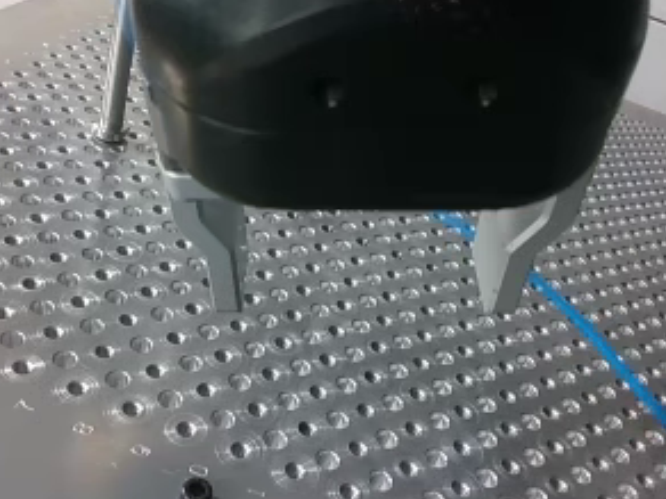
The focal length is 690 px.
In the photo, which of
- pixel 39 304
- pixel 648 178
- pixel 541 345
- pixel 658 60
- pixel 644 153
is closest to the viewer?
pixel 39 304

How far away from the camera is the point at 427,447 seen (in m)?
0.266

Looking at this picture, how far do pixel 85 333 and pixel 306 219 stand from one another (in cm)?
14.7

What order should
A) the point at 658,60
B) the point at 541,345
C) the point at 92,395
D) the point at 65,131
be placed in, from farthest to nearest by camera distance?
1. the point at 658,60
2. the point at 65,131
3. the point at 541,345
4. the point at 92,395

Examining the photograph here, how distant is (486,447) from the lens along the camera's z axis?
0.276m

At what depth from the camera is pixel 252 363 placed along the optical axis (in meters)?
0.273

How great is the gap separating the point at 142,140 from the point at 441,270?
18.1cm

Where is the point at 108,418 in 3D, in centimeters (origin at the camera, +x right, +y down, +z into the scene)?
(-7.6, 5.7, 23.1)

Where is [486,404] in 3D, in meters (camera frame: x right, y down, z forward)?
(0.066, 0.066, 0.297)

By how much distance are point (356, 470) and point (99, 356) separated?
102 millimetres

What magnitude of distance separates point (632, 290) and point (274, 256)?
22.6 centimetres

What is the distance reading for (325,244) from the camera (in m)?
0.359

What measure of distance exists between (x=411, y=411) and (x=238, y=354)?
7.4 cm

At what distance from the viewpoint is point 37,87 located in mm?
399

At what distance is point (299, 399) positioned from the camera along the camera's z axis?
0.265 meters

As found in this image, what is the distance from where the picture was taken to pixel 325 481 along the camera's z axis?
0.237m

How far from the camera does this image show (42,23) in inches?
18.58

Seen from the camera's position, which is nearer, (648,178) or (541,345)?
(541,345)

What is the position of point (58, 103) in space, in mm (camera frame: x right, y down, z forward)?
(-156, -83, 392)

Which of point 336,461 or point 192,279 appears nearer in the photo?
point 336,461

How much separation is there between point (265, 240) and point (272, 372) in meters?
0.091

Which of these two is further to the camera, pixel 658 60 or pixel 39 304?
pixel 658 60

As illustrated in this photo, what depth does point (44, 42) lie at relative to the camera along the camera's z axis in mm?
451
